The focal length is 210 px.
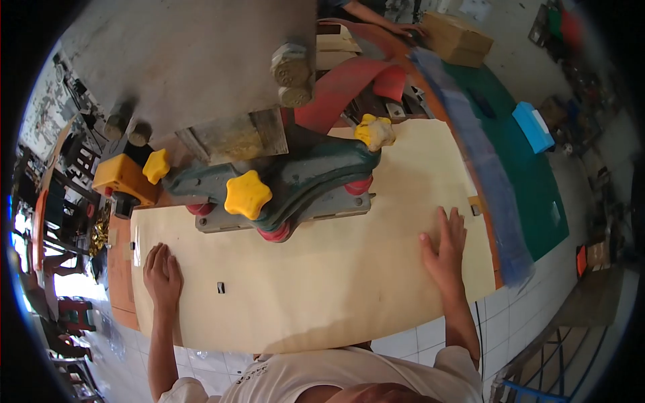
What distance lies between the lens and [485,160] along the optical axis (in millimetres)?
463

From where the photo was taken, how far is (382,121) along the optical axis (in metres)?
0.172

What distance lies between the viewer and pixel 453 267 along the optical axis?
0.334 meters

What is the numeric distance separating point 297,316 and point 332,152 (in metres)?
0.290

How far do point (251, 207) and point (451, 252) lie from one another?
357 mm

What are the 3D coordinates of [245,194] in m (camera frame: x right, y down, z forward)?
(-0.060, -0.009, 0.138)

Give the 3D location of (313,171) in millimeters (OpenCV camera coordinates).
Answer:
(-18, -34, 196)

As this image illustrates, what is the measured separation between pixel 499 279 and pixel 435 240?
0.233 m

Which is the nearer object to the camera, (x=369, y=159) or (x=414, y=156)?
(x=369, y=159)

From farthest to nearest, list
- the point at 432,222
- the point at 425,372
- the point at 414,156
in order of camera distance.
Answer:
the point at 414,156 > the point at 432,222 > the point at 425,372

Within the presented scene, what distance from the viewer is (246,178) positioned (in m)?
0.142

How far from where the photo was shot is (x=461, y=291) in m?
0.326

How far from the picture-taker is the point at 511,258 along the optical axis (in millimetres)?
376

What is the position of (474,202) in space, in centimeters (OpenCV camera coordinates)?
(35.3, -1.2, 42.8)

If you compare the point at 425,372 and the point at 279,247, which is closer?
the point at 425,372

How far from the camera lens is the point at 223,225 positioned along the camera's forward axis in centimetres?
26.7

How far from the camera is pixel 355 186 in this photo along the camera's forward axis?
0.851ft

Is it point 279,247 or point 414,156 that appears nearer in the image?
point 279,247

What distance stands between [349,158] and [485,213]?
1.419 ft

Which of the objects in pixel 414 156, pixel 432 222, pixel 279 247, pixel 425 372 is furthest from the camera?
pixel 414 156

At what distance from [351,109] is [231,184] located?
39.8 centimetres

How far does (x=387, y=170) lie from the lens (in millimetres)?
450

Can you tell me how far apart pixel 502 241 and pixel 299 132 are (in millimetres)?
532
